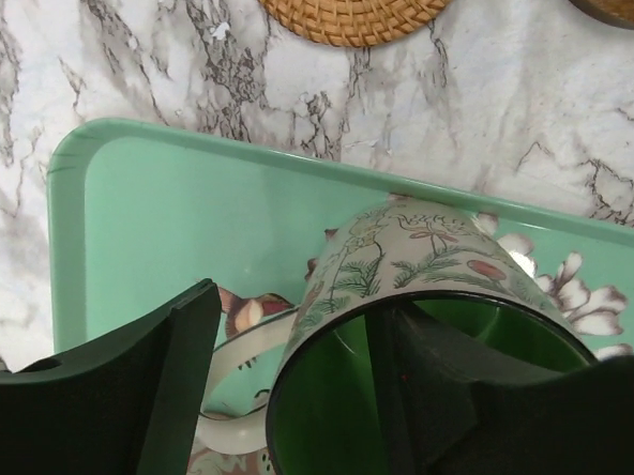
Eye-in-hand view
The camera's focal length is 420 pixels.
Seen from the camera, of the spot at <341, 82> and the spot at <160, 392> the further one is the spot at <341, 82>.
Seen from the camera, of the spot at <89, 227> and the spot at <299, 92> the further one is the spot at <89, 227>.
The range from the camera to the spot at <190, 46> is 204 millimeters.
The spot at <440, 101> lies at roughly 197 millimeters from the camera.
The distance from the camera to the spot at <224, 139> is 199 millimeters.
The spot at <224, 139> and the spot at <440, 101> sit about 104 millimeters from each other.
